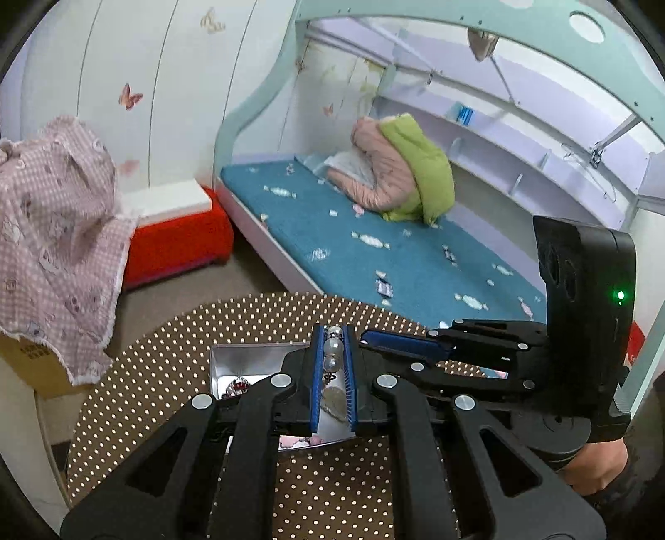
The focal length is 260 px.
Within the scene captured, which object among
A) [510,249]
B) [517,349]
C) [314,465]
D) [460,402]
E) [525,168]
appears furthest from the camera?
[510,249]

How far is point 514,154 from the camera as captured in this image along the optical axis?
3.464ft

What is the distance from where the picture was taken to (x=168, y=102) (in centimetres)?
82.0

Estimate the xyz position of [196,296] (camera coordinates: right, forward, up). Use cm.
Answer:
(-66.0, 110.6, -14.0)

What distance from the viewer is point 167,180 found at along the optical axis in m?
1.08

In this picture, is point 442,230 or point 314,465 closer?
point 314,465

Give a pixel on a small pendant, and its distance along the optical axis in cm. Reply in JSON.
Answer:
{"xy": [333, 405], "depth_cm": 23.9}

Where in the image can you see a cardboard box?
(37, 366)

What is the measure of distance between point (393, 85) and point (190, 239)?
5.725ft

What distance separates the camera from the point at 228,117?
108.9cm

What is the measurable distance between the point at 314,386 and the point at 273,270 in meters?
0.96

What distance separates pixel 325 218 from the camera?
1.12 meters

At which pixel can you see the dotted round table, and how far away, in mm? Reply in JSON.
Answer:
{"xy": [166, 353], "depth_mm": 227}

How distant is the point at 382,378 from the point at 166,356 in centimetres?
25.3

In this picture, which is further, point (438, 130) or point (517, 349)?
point (438, 130)

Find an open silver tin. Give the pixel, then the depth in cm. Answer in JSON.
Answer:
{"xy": [249, 357], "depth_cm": 21.2}

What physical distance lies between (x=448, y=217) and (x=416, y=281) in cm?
88.3

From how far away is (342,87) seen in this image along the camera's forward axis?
139.2 centimetres

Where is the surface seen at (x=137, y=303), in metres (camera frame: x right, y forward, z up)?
(-0.920, 0.938, -0.172)

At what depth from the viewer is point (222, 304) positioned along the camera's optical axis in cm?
30.2

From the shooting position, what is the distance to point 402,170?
1.17 meters
